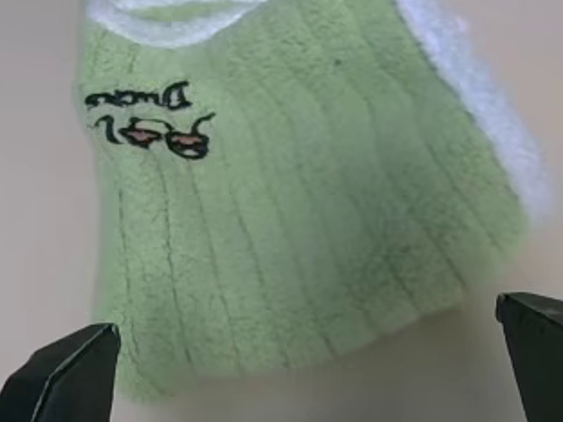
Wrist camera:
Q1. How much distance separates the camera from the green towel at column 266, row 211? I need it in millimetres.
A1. Maybe 202 millimetres.

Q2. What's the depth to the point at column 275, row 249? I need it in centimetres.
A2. About 19.6 centimetres from the camera.

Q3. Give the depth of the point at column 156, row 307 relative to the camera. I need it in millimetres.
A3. That's 188 millimetres.

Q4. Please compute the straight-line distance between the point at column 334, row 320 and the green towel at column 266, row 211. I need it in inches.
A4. Around 1.4 inches, point to point.

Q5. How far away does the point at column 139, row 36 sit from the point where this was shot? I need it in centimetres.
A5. Roughly 23.7 centimetres.

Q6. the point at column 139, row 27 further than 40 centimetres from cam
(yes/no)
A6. no

